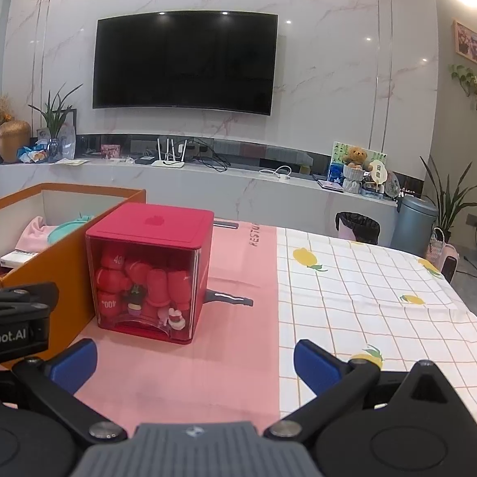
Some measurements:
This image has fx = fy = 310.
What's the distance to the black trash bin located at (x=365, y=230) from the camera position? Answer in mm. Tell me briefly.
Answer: Around 1362 mm.
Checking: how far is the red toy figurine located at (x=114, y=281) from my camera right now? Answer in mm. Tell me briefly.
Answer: It's about 318 mm away.
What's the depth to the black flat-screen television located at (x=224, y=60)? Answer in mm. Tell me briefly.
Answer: The black flat-screen television located at (x=224, y=60) sits about 1569 mm away.
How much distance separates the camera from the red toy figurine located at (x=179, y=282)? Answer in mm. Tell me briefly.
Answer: I'd estimate 309 mm.
